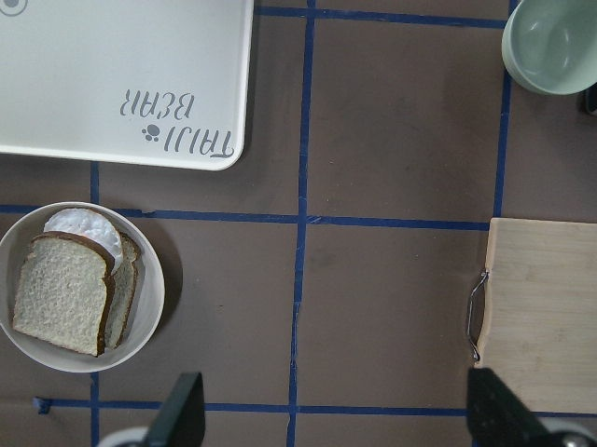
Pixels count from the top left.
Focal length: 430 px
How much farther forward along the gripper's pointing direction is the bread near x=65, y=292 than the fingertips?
12.5 inches

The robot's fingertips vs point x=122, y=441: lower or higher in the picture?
higher

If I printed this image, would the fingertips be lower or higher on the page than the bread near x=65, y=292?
lower

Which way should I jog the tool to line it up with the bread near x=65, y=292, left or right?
left

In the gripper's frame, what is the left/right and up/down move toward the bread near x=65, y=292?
left 10.8 inches and down 1.9 inches

